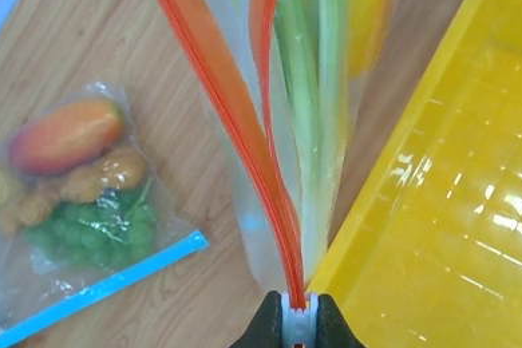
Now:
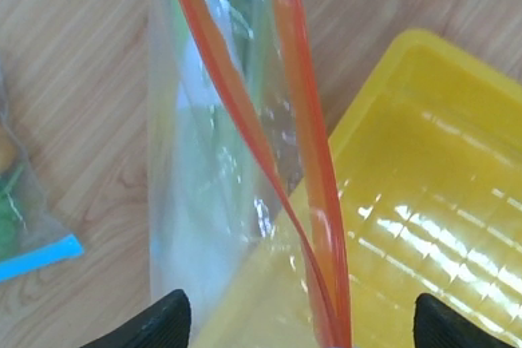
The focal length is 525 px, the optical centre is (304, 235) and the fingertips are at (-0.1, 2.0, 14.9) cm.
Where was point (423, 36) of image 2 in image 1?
out of view
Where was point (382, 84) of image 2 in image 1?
[459, 37]
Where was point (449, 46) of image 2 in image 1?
out of view
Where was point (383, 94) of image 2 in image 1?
[462, 47]
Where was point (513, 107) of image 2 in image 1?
out of view
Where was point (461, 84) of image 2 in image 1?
out of view
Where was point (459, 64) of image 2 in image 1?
out of view
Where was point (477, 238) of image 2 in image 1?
out of view
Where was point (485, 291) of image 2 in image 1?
out of view
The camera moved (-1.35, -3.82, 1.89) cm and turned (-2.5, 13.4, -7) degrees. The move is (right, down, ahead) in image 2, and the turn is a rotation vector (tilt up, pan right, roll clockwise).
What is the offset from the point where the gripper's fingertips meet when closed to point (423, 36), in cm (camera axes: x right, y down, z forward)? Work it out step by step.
Same point in image 1: out of view, so can't triangulate
Depth by eye ≈ 33.9 cm
Right of the camera = (x - centre x) × depth / focal length = (423 - 304) × 33.9 / 525 = 7.7 cm
Down from the camera = (y - centre y) × depth / focal length = (36 - 235) × 33.9 / 525 = -12.8 cm
From the fingertips = (right, down, depth) - fingertips = (7.7, -12.8, 33.9) - (-0.1, 2.0, 14.9) = (7.8, -14.8, 19.0) cm
Would the fingertips close on that exact spot? no
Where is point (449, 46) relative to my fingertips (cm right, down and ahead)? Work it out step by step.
Same point in image 1: out of view, so can't triangulate
Depth by eye ≈ 33.9 cm
Right of the camera = (x - centre x) × depth / focal length = (449 - 304) × 33.9 / 525 = 9.4 cm
Down from the camera = (y - centre y) × depth / focal length = (46 - 235) × 33.9 / 525 = -12.2 cm
From the fingertips = (right, down, depth) - fingertips = (9.4, -12.2, 33.9) - (-0.1, 2.0, 14.9) = (9.5, -14.2, 19.0) cm
Would the fingertips close on that exact spot? no
